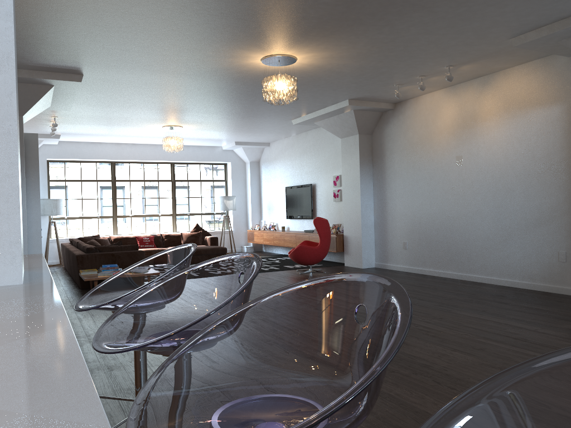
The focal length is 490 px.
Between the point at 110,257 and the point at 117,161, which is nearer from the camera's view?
the point at 110,257

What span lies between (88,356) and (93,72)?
388 centimetres

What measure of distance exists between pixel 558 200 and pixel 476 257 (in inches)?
60.2

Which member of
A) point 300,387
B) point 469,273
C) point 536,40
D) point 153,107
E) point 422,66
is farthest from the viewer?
point 153,107

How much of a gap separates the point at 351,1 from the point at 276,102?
192 centimetres

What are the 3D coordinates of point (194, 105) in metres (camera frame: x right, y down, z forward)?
(-1.55, -1.86, 8.44)

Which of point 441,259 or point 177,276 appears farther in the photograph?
point 441,259

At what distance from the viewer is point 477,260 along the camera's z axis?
7316mm

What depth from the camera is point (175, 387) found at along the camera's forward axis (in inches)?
37.6

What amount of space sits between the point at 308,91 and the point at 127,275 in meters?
6.00

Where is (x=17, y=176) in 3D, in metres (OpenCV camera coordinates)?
(-1.17, -0.16, 2.15)

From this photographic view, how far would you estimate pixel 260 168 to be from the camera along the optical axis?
553 inches

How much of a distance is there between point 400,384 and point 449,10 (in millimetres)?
3463

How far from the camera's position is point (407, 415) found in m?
2.72

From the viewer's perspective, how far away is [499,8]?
466 cm

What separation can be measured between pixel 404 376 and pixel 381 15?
10.9 feet

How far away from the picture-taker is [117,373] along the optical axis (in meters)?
3.60

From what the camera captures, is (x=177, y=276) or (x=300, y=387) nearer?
(x=300, y=387)

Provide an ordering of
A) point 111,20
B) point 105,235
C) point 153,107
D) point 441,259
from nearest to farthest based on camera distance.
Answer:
point 111,20, point 441,259, point 153,107, point 105,235

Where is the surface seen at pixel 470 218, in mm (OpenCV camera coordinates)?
(2775, 71, 7402)

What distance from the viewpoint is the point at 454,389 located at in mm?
3082

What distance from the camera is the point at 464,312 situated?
17.3 feet

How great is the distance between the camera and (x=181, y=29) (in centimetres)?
496
